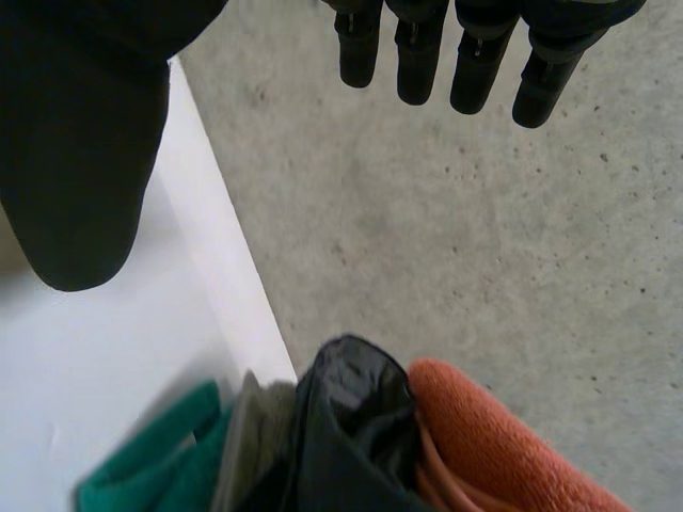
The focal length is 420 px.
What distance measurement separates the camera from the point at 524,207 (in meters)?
0.512

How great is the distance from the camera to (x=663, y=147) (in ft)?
1.611

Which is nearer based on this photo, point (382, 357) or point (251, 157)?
point (382, 357)

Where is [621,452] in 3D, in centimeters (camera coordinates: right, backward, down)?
(40.1, -58.8, 28.3)

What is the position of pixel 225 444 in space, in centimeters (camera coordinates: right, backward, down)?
(-6.1, -22.6, 10.4)

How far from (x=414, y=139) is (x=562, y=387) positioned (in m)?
0.391

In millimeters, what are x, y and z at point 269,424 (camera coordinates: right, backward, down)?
(-40, -243, 99)

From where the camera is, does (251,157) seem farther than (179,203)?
Yes

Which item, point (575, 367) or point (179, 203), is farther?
point (575, 367)

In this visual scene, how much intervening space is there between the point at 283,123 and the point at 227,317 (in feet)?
0.793

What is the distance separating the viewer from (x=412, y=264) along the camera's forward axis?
0.533m

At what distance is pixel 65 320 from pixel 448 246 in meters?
0.427

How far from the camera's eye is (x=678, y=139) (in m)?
0.488

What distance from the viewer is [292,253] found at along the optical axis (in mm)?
534

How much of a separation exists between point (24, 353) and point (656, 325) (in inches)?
26.09

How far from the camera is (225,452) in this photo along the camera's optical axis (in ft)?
0.717

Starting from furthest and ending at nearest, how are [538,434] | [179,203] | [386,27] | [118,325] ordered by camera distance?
[538,434], [386,27], [179,203], [118,325]

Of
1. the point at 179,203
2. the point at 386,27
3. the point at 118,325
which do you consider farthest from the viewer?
the point at 386,27

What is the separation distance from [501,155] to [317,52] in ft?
0.805

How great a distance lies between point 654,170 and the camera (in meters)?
0.498

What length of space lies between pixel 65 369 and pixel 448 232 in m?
0.431

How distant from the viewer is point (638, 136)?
1.604 feet

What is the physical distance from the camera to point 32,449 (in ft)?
0.522
